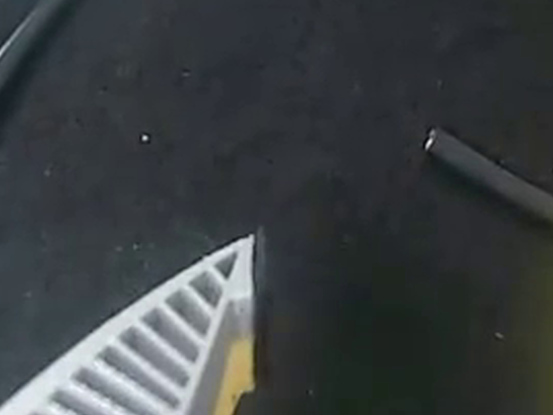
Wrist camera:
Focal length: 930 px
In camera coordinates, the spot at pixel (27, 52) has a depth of 15.8 cm.
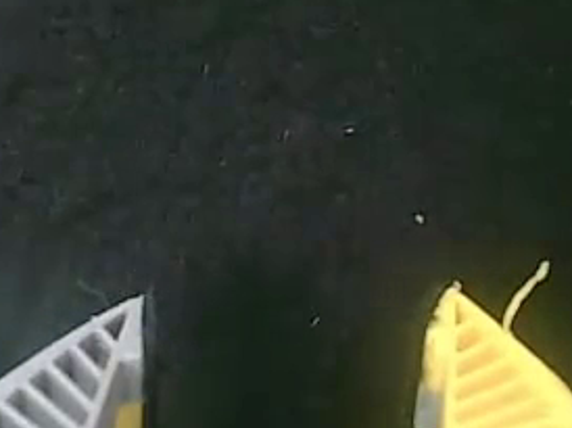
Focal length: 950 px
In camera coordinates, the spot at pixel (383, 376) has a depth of 15.2 cm.
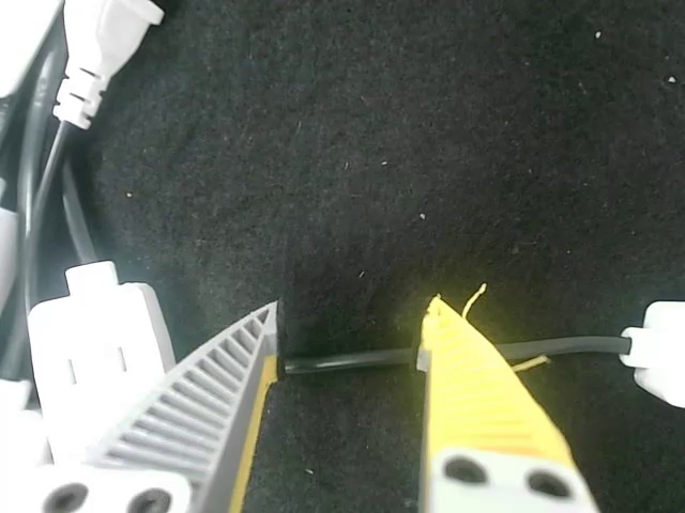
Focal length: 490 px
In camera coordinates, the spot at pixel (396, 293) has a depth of 14.1 cm.
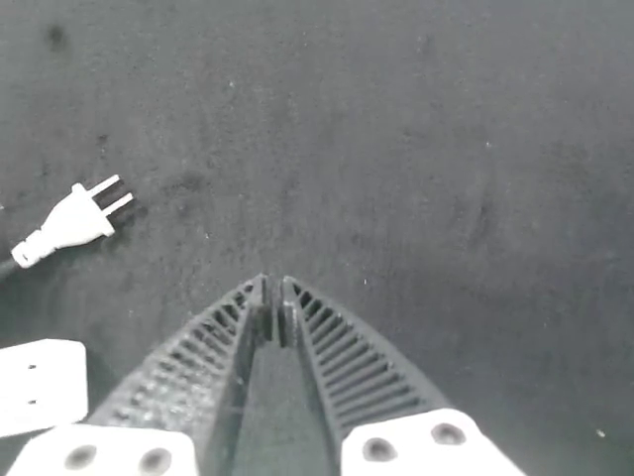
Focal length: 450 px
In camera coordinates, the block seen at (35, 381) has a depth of 16.0 cm.
